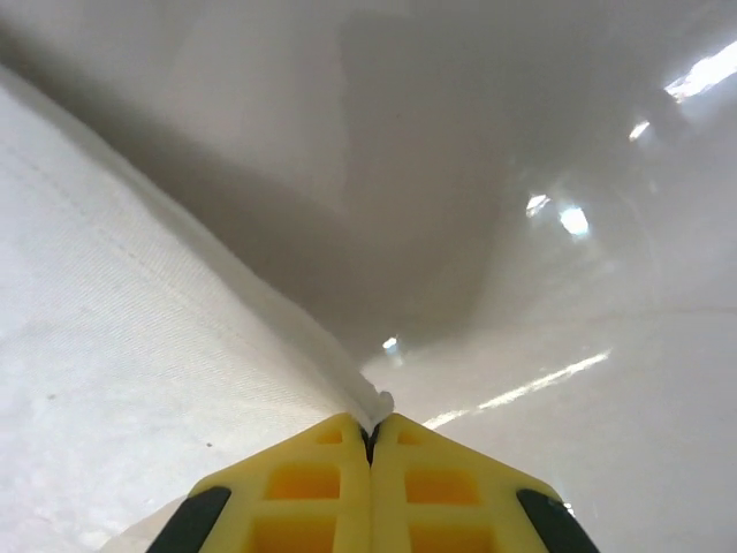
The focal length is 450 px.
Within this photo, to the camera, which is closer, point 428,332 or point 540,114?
point 540,114

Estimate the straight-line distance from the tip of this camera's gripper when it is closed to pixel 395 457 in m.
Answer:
0.023

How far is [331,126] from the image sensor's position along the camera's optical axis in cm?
7.1

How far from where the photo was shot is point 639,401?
0.095 m

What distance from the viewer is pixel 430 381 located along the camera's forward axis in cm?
10.4

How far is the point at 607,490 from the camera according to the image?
119 mm

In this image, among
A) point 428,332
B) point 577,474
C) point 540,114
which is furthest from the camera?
point 577,474

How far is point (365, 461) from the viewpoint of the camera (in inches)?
2.80

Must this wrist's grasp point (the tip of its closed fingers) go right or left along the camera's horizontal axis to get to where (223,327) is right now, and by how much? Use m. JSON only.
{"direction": "left", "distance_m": 0.035}

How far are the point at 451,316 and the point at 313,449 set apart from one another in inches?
1.47

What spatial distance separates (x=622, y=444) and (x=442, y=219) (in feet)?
0.239

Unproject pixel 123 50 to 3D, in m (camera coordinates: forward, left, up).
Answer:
(0.069, 0.038, 0.035)

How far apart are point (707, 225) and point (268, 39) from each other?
0.232 feet

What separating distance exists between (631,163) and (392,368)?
6.4cm

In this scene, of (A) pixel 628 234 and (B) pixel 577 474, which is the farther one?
(B) pixel 577 474

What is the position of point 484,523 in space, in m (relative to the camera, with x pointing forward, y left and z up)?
(0.058, -0.015, -0.032)

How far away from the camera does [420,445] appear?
0.253 ft

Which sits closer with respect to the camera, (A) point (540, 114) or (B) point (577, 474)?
(A) point (540, 114)

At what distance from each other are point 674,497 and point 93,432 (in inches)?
7.14

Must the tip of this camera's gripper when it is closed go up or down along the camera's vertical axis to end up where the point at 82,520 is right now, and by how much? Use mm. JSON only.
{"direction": "down", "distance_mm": 79}

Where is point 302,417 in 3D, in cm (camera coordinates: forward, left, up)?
(12.3, 1.7, -3.8)

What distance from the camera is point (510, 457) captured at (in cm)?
11.8

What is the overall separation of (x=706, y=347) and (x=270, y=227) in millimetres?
84

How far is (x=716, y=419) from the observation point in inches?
3.70

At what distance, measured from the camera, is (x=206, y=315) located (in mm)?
107

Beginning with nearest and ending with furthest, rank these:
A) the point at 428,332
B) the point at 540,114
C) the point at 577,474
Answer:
1. the point at 540,114
2. the point at 428,332
3. the point at 577,474

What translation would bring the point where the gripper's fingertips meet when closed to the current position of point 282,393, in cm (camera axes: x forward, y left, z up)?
(2.4, 2.3, 0.3)
